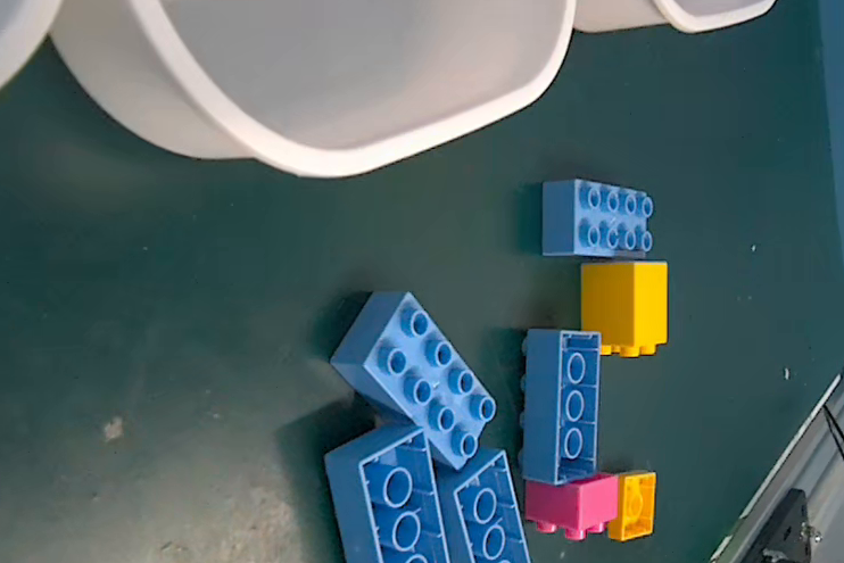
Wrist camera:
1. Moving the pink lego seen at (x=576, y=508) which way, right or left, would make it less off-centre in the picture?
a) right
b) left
b
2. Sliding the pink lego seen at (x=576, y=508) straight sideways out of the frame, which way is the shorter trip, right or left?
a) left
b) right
b
